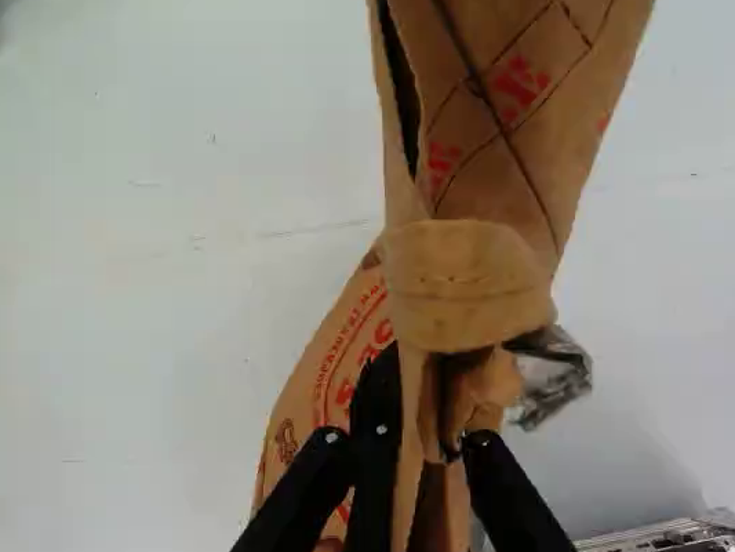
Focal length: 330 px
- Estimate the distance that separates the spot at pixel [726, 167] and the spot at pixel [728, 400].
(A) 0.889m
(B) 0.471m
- B
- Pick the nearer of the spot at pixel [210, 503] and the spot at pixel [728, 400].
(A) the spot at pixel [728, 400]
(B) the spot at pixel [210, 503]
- A
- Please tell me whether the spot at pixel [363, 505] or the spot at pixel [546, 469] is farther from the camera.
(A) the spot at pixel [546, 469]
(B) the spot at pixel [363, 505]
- A
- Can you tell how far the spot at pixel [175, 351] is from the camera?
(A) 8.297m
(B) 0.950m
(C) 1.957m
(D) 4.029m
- B
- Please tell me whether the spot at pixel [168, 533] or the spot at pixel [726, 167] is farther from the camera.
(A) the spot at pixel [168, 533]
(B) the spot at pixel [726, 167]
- A
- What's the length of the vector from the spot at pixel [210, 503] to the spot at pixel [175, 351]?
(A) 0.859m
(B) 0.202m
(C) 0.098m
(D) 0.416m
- D
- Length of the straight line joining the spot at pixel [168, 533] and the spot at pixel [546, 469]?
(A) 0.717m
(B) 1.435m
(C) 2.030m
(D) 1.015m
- D
